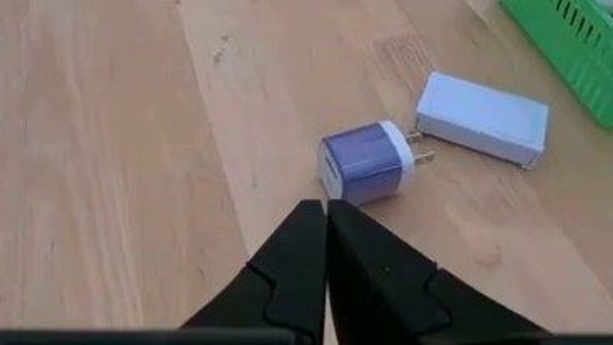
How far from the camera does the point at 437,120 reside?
273mm

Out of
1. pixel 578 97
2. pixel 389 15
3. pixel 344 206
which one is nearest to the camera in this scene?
pixel 344 206

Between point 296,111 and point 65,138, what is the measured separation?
12.2 cm

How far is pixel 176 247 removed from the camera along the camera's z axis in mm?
237

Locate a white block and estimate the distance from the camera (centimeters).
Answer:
(482, 118), 27.3 centimeters

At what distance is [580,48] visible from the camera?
287mm

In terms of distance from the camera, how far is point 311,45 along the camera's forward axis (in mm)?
325

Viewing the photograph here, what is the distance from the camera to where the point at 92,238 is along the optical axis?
23.7 cm

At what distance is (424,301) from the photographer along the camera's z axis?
2.63 inches

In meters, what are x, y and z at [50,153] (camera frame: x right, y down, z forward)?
(-0.129, -0.010, 0.263)

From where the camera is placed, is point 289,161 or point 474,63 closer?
point 289,161

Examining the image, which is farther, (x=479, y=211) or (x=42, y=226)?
(x=479, y=211)

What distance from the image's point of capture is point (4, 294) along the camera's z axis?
21.8 cm

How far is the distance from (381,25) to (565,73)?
0.361 ft

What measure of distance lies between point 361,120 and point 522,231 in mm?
95

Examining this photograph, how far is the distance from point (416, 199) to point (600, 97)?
0.373 feet

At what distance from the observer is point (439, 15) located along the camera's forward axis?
13.82 inches

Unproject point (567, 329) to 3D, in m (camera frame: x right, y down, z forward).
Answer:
(0.104, 0.063, 0.228)
